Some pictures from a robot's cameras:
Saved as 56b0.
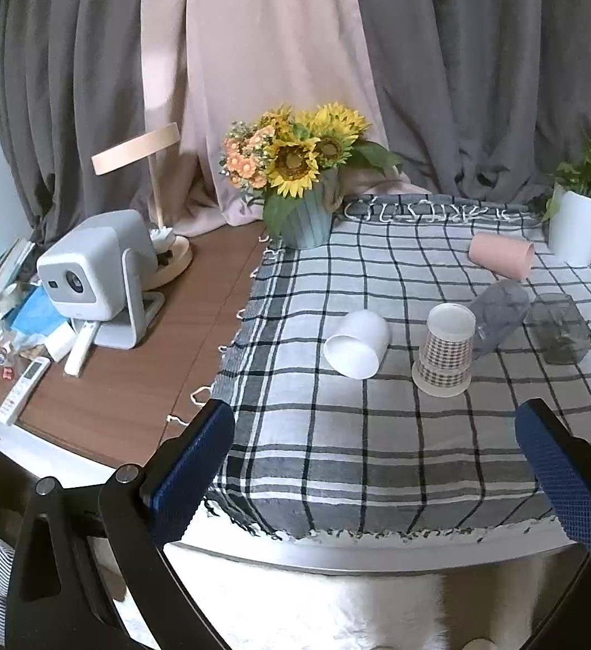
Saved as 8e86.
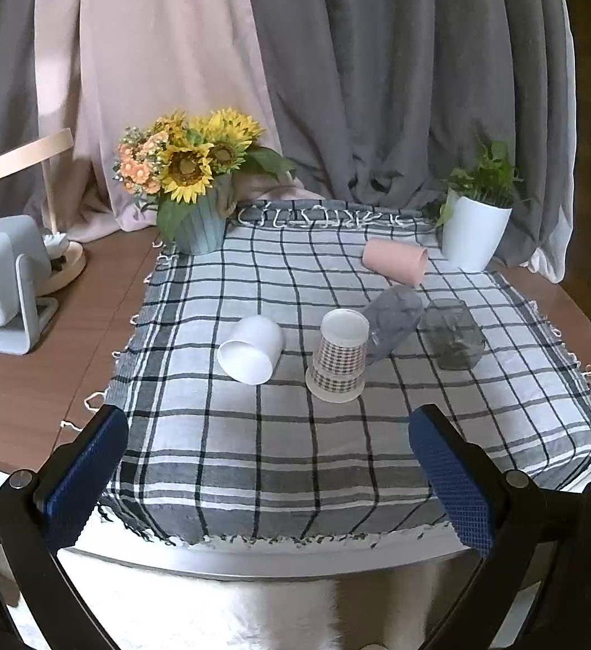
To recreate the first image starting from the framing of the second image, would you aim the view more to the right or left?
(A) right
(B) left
B
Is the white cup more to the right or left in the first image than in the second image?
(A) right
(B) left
A
